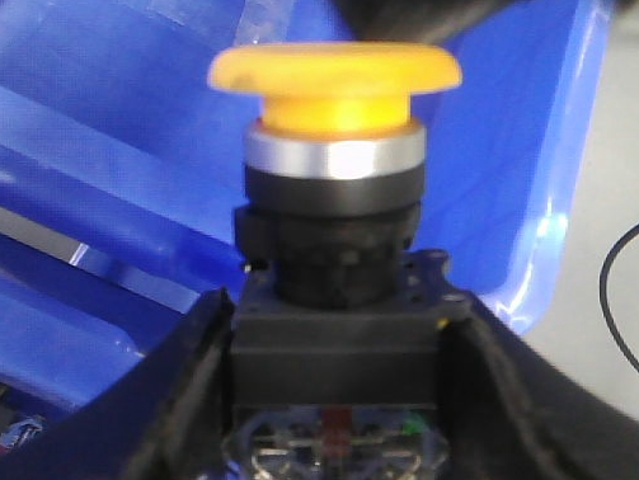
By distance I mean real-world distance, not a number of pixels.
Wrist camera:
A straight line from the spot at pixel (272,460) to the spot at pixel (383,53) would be 7.2 centimetres long.
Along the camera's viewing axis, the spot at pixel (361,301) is 11.2 centimetres out.
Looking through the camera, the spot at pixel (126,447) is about 7.4 centimetres away.
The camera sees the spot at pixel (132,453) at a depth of 7.2 centimetres.
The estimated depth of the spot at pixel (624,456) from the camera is 7.3 centimetres.
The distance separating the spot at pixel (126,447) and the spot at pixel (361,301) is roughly 5.0 centimetres.
